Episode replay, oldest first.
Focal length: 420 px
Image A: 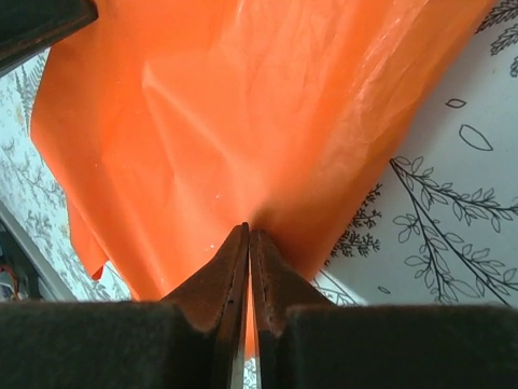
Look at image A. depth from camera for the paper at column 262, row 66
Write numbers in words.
thirteen centimetres
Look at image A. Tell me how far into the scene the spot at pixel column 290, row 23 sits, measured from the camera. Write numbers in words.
twelve centimetres
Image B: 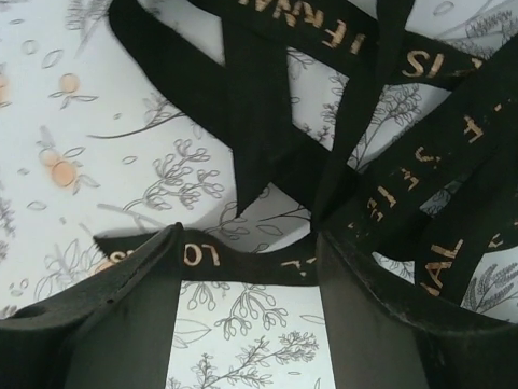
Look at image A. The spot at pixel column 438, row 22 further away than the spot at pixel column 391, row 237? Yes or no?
no
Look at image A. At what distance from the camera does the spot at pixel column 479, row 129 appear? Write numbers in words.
ten centimetres
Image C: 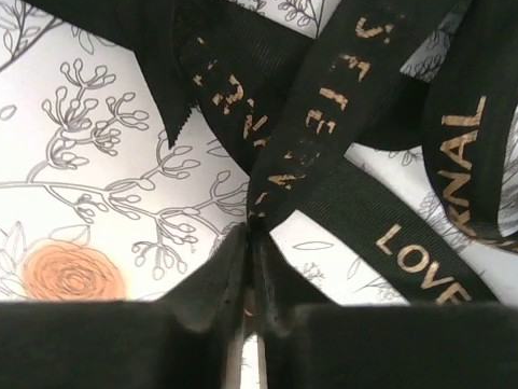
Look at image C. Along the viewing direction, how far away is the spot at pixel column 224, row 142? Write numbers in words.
thirteen centimetres
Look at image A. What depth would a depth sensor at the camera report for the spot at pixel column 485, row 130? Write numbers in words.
ten centimetres
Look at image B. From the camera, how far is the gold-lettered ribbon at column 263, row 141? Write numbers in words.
seventeen centimetres
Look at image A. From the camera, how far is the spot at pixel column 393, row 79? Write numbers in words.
ten centimetres
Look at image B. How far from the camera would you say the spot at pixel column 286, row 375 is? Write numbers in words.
twenty-one centimetres
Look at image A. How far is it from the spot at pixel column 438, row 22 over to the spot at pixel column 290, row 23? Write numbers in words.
four centimetres
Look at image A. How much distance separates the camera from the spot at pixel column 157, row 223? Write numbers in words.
twenty centimetres
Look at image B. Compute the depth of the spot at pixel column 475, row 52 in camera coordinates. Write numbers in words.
fifteen centimetres
